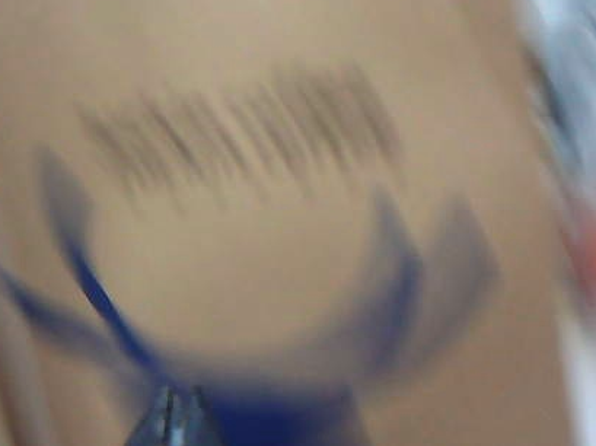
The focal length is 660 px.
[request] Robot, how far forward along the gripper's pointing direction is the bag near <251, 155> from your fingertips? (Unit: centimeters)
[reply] 13.8
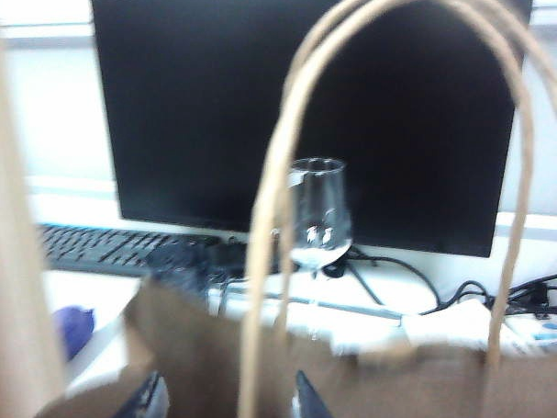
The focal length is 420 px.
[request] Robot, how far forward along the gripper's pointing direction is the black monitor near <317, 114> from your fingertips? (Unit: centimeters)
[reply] 43.4
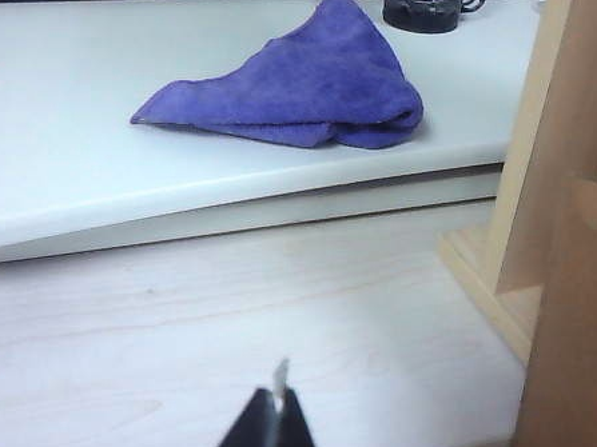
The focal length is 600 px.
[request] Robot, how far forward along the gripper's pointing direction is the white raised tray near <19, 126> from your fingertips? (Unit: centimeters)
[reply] 25.9
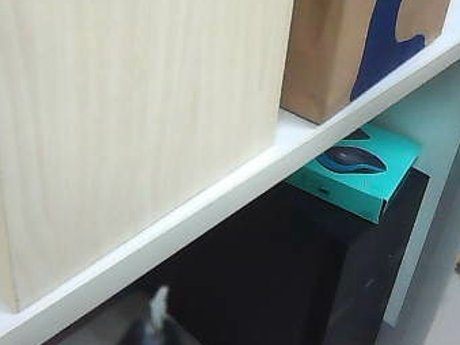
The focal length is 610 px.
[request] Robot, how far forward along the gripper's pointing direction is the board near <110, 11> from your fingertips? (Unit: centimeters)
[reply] 17.3
